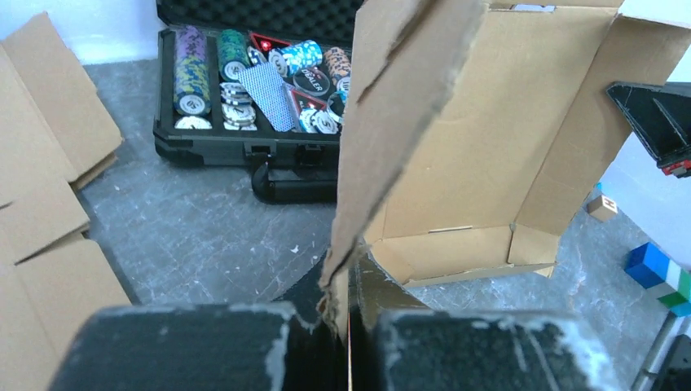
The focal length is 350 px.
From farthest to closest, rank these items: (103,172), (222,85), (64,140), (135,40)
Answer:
(135,40)
(222,85)
(103,172)
(64,140)

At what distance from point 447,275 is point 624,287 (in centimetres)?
34.7

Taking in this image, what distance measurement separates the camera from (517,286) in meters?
0.47

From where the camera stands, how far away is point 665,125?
31.1cm

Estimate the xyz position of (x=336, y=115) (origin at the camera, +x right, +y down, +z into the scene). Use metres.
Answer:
(-0.018, -0.106, 0.459)

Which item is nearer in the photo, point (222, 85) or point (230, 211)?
point (230, 211)

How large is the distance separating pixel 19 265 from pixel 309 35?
0.45 m

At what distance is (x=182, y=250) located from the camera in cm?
35.2

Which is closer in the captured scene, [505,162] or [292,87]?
[505,162]

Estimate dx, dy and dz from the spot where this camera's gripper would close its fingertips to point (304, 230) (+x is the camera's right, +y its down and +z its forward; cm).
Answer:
(-5.3, 2.2, 26.2)

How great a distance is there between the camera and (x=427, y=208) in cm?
37.8

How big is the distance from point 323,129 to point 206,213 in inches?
6.75

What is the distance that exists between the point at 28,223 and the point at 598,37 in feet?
1.70

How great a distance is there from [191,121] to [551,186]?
413 millimetres

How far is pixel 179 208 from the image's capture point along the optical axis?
376 mm

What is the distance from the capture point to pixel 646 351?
47.3 centimetres

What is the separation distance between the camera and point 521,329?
0.105 ft

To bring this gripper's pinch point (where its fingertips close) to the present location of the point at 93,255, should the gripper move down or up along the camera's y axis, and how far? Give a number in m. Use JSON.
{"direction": "down", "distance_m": 0.031}

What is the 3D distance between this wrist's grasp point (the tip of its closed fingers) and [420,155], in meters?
0.21

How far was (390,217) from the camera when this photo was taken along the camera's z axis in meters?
0.37

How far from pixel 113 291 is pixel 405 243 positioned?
0.912ft

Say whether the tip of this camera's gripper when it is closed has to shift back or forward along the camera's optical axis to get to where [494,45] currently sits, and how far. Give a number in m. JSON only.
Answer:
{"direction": "forward", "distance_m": 0.138}

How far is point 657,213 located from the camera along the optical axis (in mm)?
653

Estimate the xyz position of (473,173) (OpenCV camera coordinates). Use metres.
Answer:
(0.127, -0.023, 0.366)

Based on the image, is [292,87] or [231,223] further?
[292,87]

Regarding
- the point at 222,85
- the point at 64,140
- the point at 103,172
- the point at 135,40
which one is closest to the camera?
the point at 64,140

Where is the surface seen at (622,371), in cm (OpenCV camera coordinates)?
(34.3, 22.2, 44.0)
